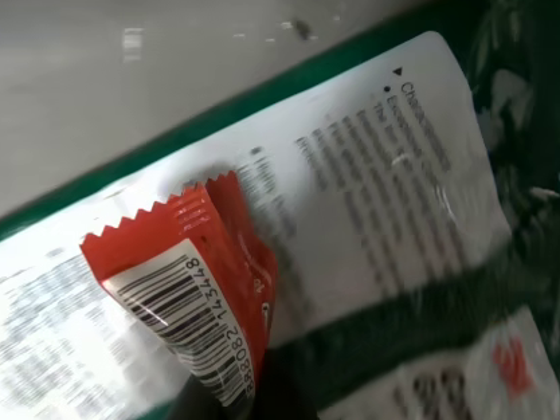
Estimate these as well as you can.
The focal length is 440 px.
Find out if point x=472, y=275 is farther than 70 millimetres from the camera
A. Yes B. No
A.
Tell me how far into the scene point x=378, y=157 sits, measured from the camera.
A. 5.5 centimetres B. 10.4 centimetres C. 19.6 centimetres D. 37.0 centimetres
B.
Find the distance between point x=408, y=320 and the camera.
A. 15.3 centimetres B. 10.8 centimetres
B.
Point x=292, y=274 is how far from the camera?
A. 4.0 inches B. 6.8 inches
A.
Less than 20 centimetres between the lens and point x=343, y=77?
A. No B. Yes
B.
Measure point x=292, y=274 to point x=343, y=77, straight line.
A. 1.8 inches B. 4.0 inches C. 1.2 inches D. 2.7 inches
A.
